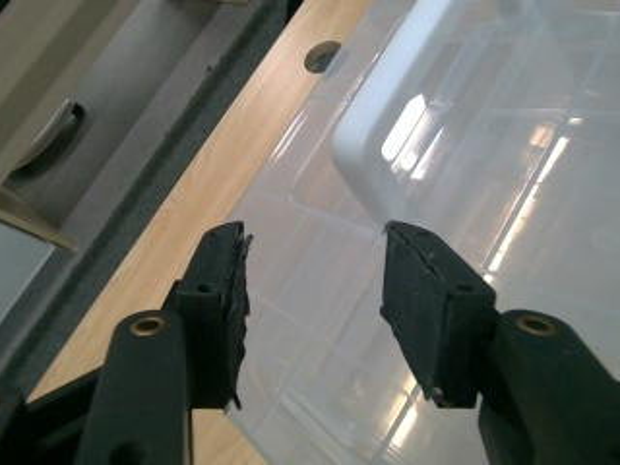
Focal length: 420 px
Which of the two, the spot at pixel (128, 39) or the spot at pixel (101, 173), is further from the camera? The spot at pixel (128, 39).
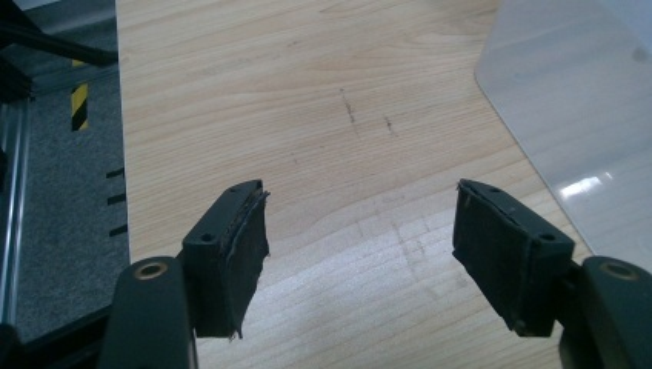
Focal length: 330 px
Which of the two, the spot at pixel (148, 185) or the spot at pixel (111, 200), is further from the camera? The spot at pixel (111, 200).
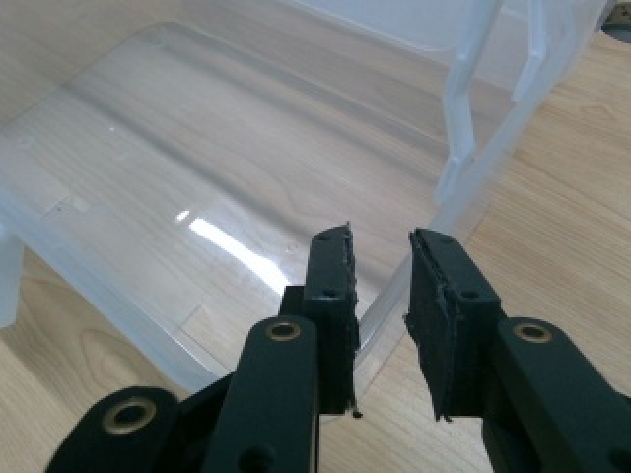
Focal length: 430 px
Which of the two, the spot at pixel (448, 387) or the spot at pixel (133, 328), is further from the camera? The spot at pixel (133, 328).
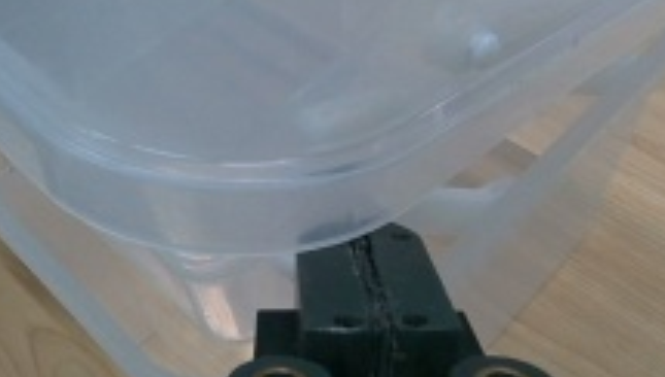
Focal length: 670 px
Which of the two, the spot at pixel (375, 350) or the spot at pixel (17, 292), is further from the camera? The spot at pixel (17, 292).
